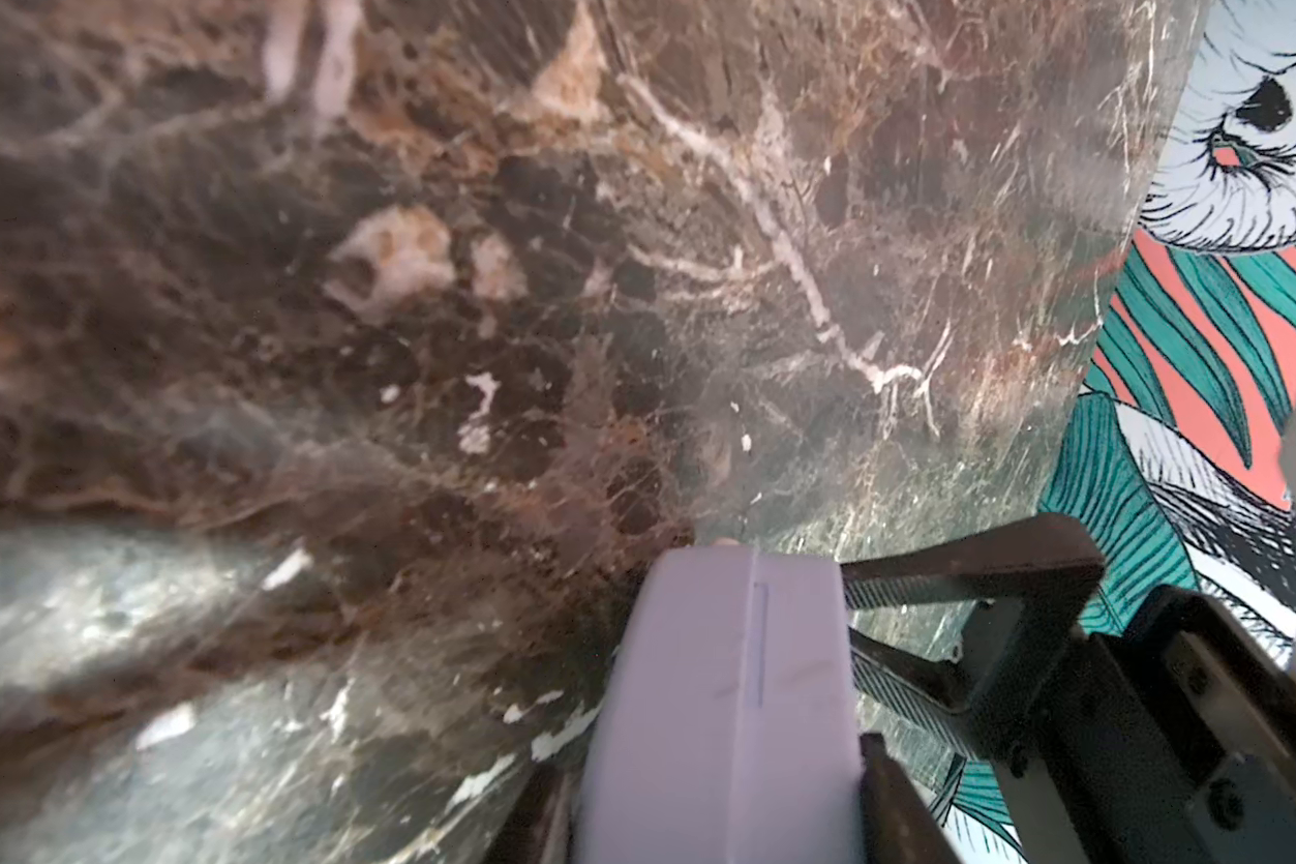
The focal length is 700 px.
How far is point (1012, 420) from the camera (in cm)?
41.5
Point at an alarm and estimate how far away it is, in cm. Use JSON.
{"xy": [705, 767], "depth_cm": 9.4}
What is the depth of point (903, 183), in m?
0.20
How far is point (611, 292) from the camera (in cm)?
12.1
